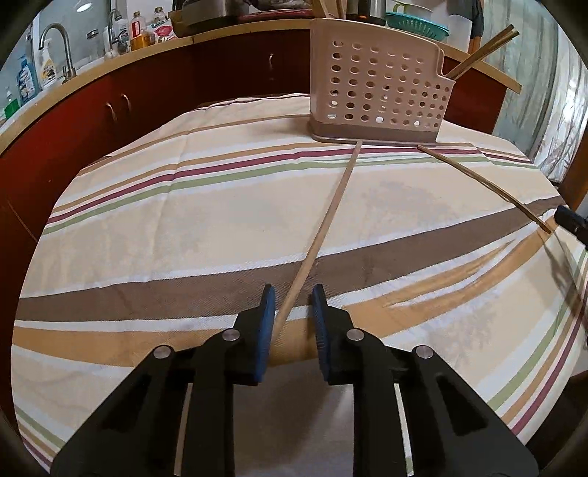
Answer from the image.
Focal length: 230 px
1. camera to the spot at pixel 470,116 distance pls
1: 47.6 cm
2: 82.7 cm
1
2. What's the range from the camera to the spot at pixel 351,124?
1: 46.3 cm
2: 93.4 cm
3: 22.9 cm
3
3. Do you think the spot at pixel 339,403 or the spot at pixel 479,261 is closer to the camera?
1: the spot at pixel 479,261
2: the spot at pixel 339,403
2
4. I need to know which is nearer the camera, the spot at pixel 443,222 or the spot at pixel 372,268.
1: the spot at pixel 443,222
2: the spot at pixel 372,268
2
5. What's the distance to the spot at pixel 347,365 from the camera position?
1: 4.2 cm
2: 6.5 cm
2
